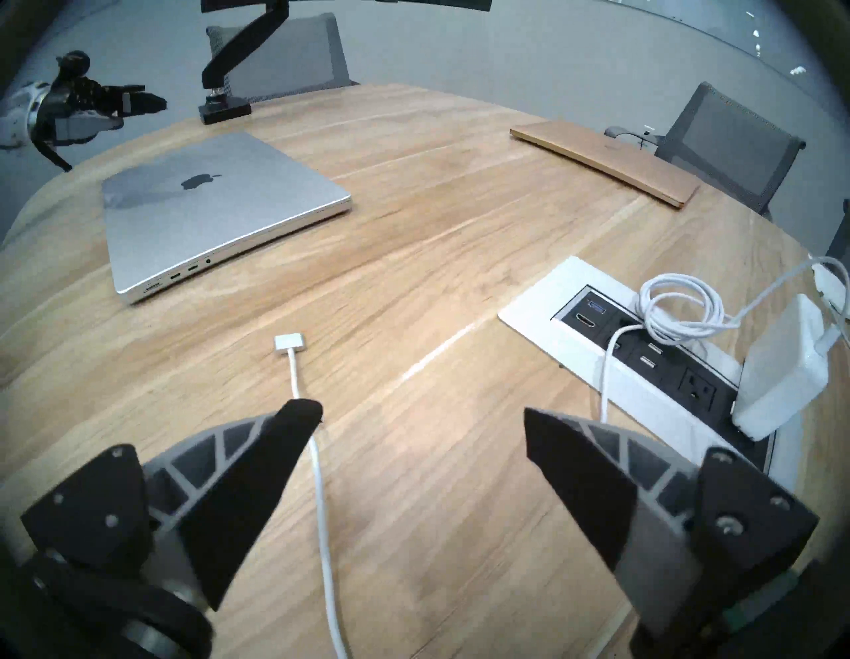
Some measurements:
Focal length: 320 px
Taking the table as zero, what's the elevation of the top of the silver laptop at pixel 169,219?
1.8 cm

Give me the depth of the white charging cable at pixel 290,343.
20.2 cm

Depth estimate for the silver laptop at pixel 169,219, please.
27.5 cm

